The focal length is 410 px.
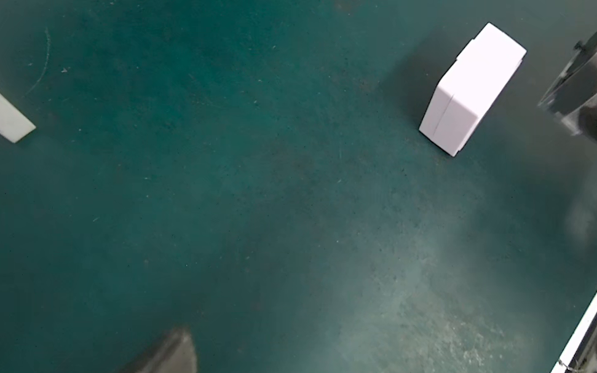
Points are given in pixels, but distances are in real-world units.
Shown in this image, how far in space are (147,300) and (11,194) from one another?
0.085 metres

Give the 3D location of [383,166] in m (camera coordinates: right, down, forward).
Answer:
(0.055, -0.012, 0.262)

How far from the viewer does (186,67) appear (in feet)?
0.898

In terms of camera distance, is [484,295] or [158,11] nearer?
[484,295]

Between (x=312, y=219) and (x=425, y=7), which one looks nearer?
(x=312, y=219)

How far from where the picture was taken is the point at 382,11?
0.290m

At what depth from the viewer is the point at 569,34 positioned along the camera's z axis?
29.3cm

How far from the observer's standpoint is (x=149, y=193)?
10.03 inches

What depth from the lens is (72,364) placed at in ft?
0.773

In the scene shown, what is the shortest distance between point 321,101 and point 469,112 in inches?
3.90

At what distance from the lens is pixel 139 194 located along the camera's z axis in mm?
255

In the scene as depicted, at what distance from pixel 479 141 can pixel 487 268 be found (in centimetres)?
8.0

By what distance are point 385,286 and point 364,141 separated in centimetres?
8.4

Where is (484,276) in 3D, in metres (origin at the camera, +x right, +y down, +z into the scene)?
(0.116, 0.053, 0.247)

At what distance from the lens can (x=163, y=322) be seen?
0.240 meters

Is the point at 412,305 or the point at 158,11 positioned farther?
the point at 158,11

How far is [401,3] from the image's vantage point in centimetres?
29.3

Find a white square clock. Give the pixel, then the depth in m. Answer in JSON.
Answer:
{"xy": [473, 86], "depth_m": 0.210}
